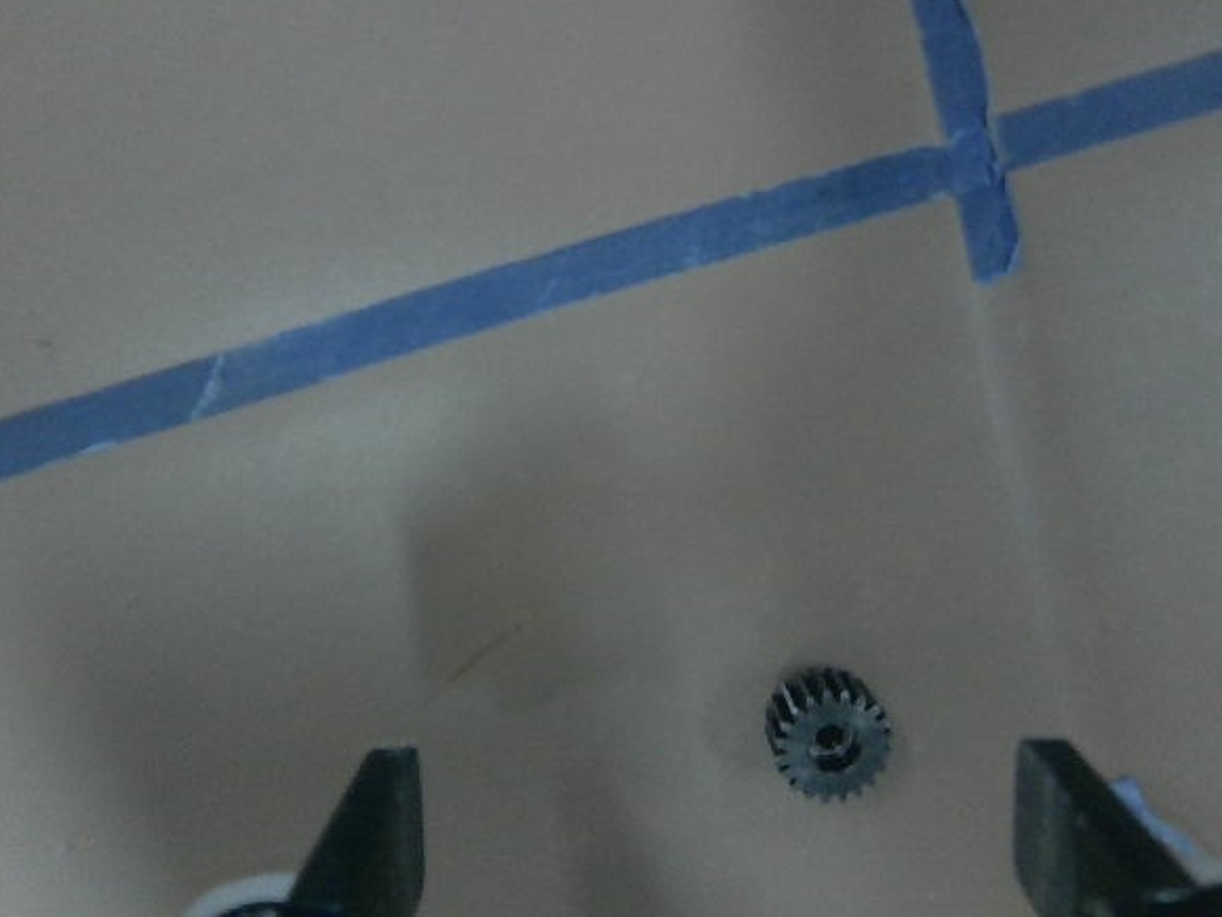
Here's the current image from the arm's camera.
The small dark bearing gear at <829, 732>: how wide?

Approximately 2.3 centimeters.

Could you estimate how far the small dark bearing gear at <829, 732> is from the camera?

That's 18.3 centimeters.

